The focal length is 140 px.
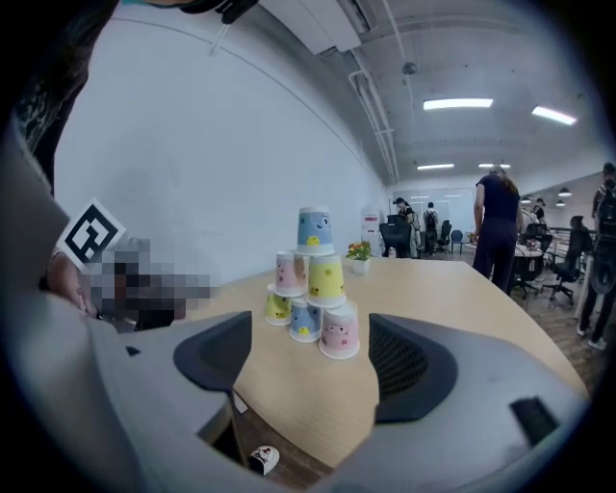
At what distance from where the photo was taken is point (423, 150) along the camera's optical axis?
3.417 meters

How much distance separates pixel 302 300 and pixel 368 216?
7.649 feet

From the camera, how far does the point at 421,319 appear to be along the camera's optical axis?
0.263 m

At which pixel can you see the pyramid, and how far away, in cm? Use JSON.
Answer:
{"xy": [313, 288], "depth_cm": 23.5}

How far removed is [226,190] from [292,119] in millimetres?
858

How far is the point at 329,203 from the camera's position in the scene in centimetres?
141.6

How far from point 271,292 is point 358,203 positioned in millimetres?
2226

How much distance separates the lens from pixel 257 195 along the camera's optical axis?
0.744 metres

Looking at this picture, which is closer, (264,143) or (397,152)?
(264,143)

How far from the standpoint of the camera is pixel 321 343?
0.226 metres

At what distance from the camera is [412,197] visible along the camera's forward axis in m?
4.292

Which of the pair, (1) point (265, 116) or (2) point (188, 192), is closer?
(2) point (188, 192)

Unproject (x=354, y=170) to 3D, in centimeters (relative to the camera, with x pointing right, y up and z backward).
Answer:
(73.6, 114.9, -211.0)

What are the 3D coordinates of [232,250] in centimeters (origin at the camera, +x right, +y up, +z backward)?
(-35.6, -3.7, -63.1)

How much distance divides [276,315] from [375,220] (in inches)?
91.47

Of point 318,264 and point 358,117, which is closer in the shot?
point 318,264

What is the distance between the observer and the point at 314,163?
1200 mm

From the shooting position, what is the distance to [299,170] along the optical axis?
3.408ft
